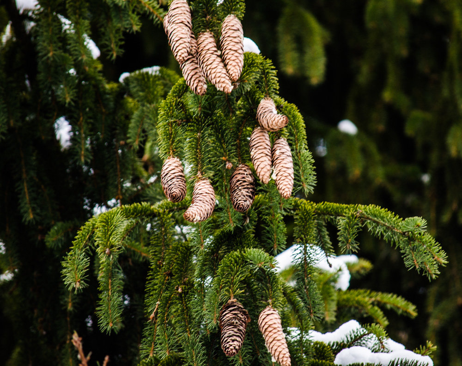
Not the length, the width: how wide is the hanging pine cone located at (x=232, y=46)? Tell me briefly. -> I'd put it at 0.03 m.
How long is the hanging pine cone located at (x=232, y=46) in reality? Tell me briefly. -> It measures roughly 0.11 m.
